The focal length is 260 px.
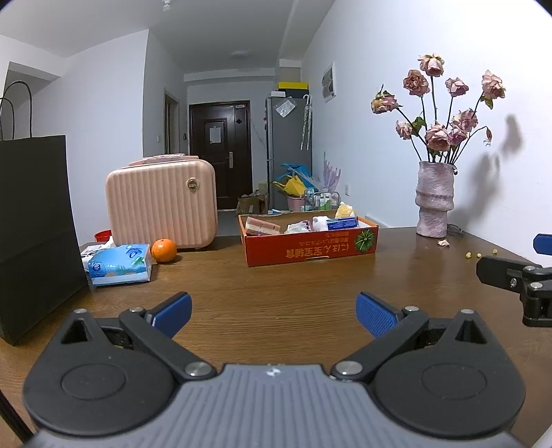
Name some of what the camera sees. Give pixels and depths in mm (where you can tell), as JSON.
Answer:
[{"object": "black paper bag", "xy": [35, 234]}, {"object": "pink-and-white sponge", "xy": [263, 226], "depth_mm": 560}, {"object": "blue packet", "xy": [342, 223], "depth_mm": 624}, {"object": "orange", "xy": [164, 251], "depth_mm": 577}, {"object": "blue tissue pack", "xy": [120, 264], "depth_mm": 459}, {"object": "pink mini suitcase", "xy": [160, 203], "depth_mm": 618}]

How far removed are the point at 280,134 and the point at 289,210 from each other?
37.73 inches

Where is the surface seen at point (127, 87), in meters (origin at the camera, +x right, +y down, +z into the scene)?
(-1.682, -1.636, 2.258)

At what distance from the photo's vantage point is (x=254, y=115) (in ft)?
15.043

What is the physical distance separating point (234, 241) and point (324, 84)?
2.256 m

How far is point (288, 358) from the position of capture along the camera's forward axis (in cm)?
29.1

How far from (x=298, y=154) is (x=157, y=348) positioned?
3.274 meters

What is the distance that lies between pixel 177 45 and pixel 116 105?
1.320m

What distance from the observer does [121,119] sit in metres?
2.356

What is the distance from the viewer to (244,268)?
0.563 m

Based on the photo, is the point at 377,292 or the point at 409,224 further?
the point at 409,224

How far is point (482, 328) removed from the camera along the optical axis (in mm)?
68

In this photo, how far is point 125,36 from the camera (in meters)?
2.051

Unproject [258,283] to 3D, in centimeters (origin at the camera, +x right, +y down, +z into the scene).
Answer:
(-3.0, 10.1, 49.3)

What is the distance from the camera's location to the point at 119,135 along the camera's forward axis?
2.404 m

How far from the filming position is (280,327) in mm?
355

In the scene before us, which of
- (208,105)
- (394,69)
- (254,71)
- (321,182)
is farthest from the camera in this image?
(208,105)

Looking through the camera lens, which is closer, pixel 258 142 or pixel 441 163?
pixel 441 163
